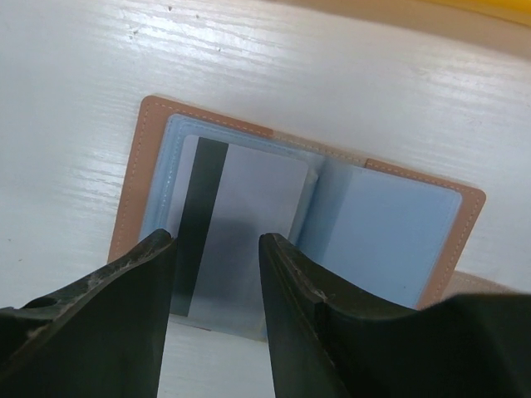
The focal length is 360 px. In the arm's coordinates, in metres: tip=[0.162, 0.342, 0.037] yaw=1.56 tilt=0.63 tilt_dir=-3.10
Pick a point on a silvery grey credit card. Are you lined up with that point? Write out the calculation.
Silvery grey credit card: pixel (262, 207)
Where the gripper would land if it went straight down: (217, 229)
Offset right in the image ≈ 0.020 m
Offset up in the image ≈ 0.011 m
Image right, in the arm's axes = (cos(yaw), sin(yaw)) = (cos(1.56), sin(1.56)) = (0.011, 1.000)
Image up, in the arm's axes = (-sin(yaw), cos(yaw)) = (-1.000, 0.011)
Move = offset right × image right + offset up × image up = 0.020 × (0.011, 1.000) + 0.011 × (-1.000, 0.011) = (-0.011, 0.020) m
Target = tip + move = (0.162, 0.342) + (-0.011, 0.020) = (0.151, 0.362) m
Length of the move = √((-0.011)² + 0.020²) = 0.023 m
Lined up (within 0.02 m)? 0.023 ≥ 0.02, so no
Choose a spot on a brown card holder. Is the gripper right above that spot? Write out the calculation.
Brown card holder: pixel (131, 186)
Where the gripper would land if it went straight down: (217, 229)
Offset right in the image ≈ -0.040 m
Offset up in the image ≈ 0.019 m
Image right, in the arm's axes = (cos(yaw), sin(yaw)) = (cos(1.56), sin(1.56)) = (0.011, 1.000)
Image up, in the arm's axes = (-sin(yaw), cos(yaw)) = (-1.000, 0.011)
Move = offset right × image right + offset up × image up = -0.040 × (0.011, 1.000) + 0.019 × (-1.000, 0.011) = (-0.019, -0.040) m
Target = tip + move = (0.162, 0.342) + (-0.019, -0.040) = (0.143, 0.302) m
Length of the move = √((-0.019)² + (-0.040)²) = 0.044 m
Lined up (within 0.02 m)? 0.044 ≥ 0.02, so no
